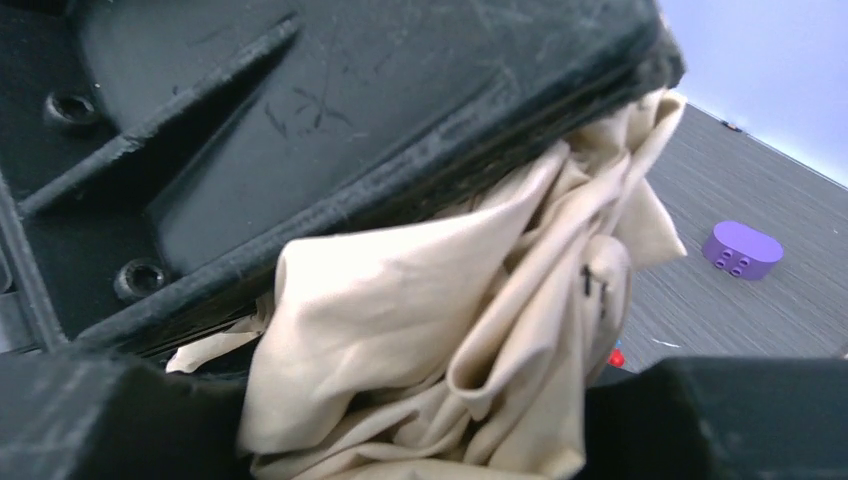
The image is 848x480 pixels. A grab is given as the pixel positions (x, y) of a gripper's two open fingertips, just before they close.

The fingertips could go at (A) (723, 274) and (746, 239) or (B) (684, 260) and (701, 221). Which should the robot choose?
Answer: A

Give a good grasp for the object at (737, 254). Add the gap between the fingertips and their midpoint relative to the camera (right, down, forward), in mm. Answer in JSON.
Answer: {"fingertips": [[693, 241], [781, 273]], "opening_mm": 83, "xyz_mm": [328, 16, 454]}

